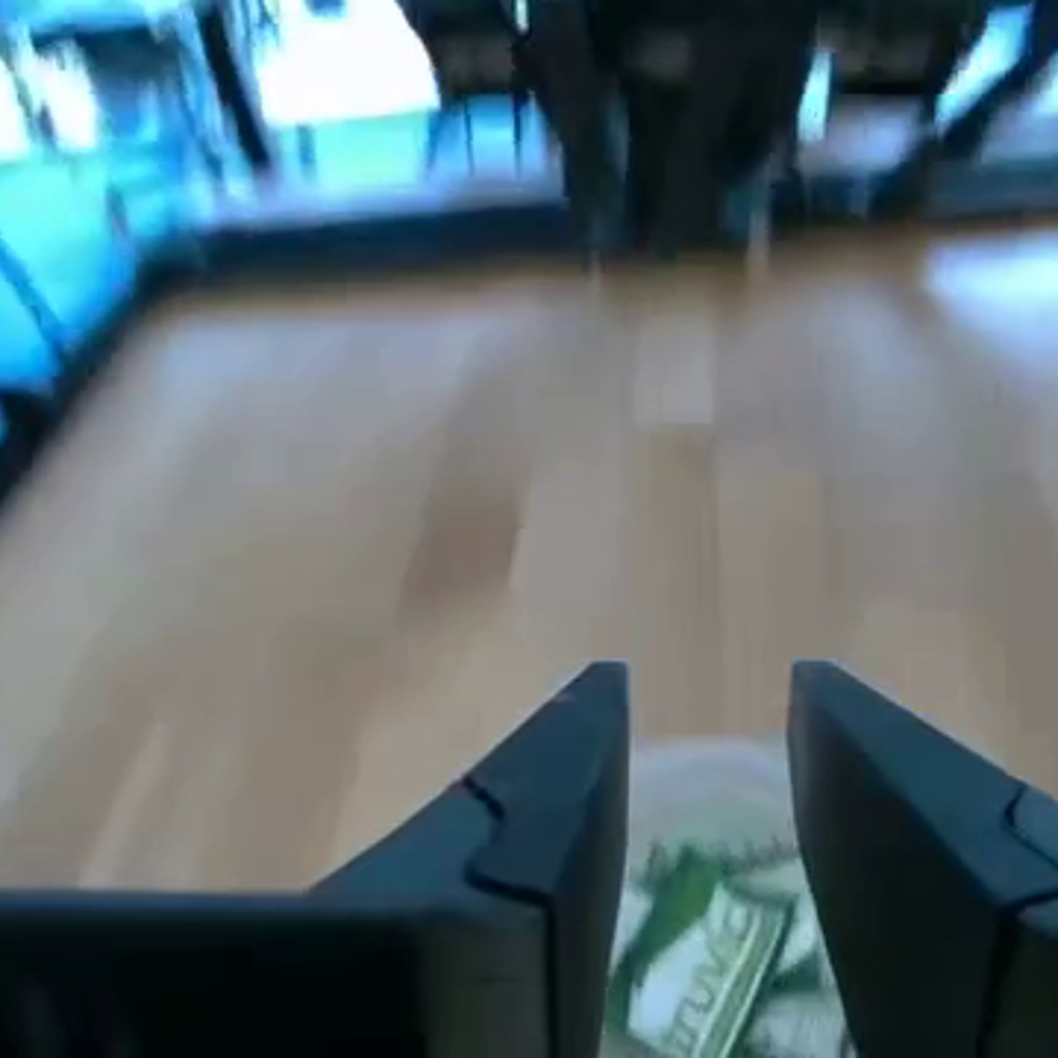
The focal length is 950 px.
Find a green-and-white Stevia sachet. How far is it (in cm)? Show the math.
Position in the image: (689, 980)
Opposite edges: (635, 933), (764, 991)
Size in the image = sqrt((764 - 635)^2 + (991 - 933)^2) = 141 px
Physical size ≈ 3.6 cm
Distance = focal length * physical size / size in the image = 950 * 3.6 / 141 = 24.3 cm
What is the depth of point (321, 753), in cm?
36.3
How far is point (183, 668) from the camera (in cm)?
40.5
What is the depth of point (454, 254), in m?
0.647
